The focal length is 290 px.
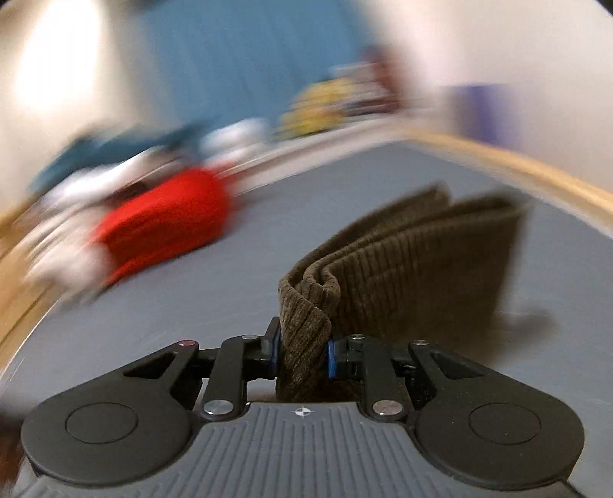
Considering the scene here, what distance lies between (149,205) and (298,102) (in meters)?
1.35

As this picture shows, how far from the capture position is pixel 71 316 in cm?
96.5

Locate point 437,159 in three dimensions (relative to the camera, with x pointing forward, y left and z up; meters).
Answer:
(0.863, -0.440, 0.334)

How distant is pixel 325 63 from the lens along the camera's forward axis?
164.2cm

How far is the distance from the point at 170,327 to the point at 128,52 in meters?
1.88

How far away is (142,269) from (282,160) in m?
0.82

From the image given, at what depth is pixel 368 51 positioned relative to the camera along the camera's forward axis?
1.58m

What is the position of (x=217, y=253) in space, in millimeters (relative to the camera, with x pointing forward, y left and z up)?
(852, 273, 18)

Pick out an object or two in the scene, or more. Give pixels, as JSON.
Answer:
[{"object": "pants", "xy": [402, 276]}]

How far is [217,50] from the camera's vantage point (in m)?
1.56

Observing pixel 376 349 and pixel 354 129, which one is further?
pixel 354 129

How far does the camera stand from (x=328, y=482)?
3.8cm

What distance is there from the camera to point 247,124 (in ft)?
4.49

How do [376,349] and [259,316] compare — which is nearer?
[376,349]

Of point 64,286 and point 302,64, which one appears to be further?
point 302,64

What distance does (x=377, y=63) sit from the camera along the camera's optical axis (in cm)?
116.7

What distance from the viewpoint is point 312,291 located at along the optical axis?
0.12m

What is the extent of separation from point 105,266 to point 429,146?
1.40 meters
